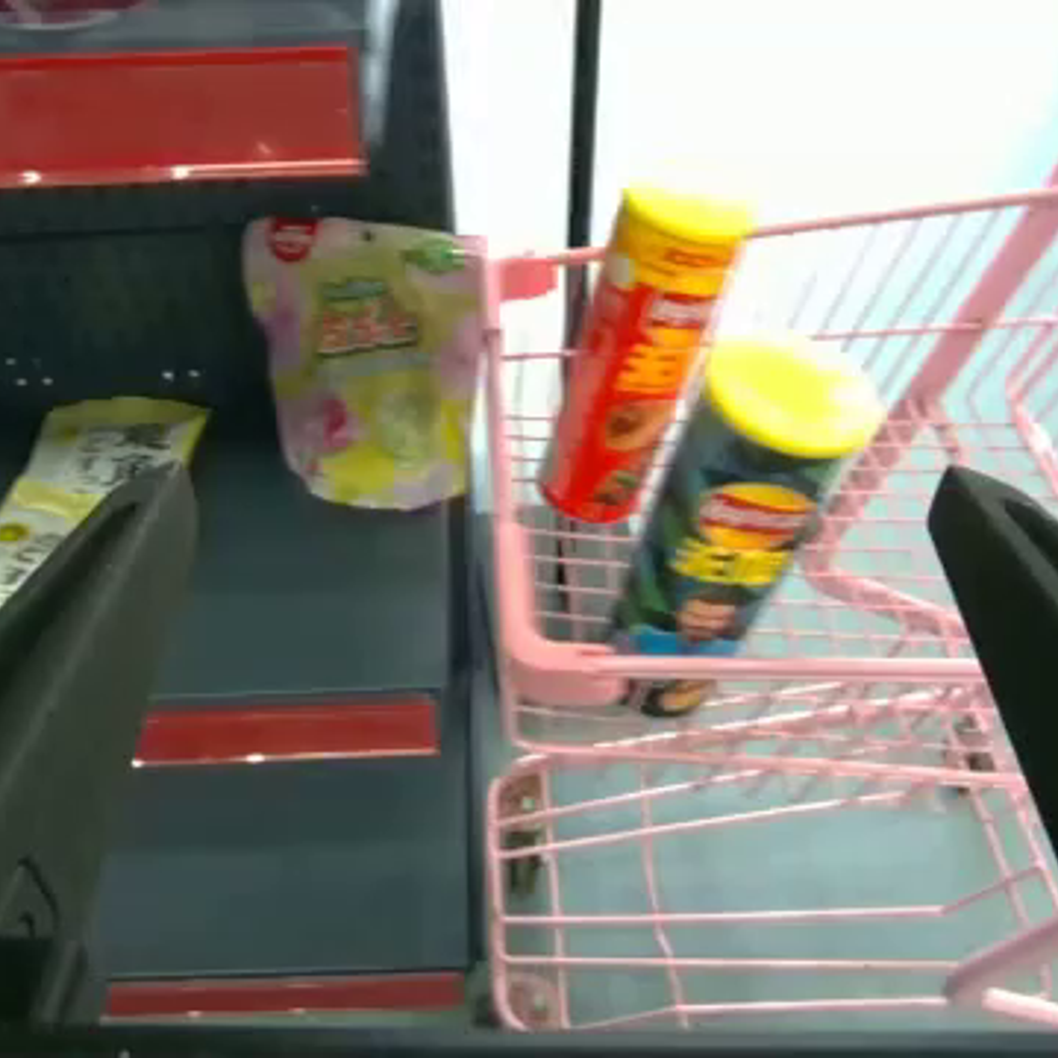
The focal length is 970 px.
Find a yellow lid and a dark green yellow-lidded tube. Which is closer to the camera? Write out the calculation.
Yellow lid: pixel (686, 216), depth ~ 44.8 cm
Dark green yellow-lidded tube: pixel (733, 530), depth ~ 39.3 cm
Comparison: 39.3 < 44.8
Answer: dark green yellow-lidded tube
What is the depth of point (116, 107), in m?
0.317
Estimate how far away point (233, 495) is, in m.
0.744
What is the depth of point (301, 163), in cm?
32.7
